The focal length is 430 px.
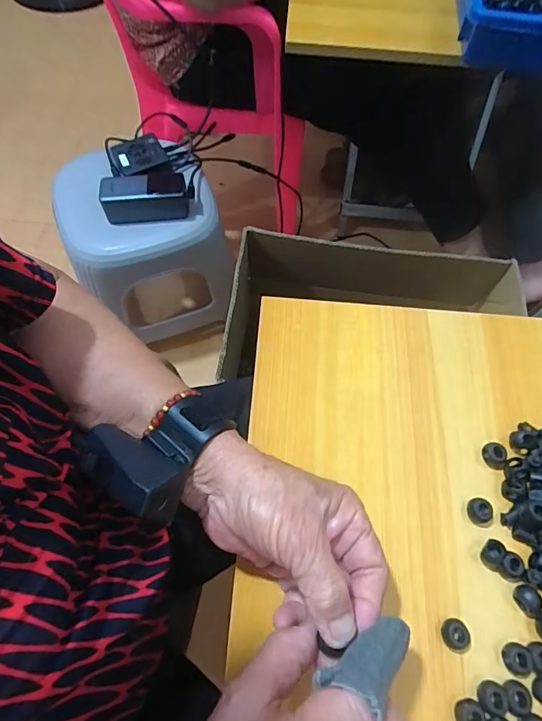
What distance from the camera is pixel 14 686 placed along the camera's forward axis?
22.4cm

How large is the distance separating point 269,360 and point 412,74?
53.6cm

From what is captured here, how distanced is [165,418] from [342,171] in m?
1.016

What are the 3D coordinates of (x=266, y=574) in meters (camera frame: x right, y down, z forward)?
(-0.003, 0.151, 0.300)

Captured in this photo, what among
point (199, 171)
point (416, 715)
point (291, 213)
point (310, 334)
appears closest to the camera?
point (416, 715)

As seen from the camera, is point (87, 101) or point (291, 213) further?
point (87, 101)

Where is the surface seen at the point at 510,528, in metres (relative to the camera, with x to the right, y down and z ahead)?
(0.180, 0.127, 0.322)

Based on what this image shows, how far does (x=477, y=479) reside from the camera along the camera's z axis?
0.342 meters

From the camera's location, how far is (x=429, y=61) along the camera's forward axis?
593 millimetres

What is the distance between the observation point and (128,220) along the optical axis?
0.698 metres

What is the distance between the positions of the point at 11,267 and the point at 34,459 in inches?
4.45

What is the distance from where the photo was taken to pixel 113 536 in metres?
0.322

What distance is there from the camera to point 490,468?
1.131 ft

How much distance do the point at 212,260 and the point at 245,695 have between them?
838mm

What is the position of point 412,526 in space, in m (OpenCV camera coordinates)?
(0.108, 0.128, 0.327)

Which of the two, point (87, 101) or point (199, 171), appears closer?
point (199, 171)

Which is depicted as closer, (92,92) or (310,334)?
(310,334)

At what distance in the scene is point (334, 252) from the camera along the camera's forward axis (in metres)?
0.732

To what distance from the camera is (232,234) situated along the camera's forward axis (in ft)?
3.552

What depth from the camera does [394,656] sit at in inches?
8.55

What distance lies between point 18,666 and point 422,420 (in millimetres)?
315

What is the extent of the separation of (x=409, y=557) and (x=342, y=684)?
142 mm

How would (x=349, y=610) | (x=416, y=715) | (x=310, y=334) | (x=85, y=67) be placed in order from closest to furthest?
(x=349, y=610) → (x=416, y=715) → (x=310, y=334) → (x=85, y=67)
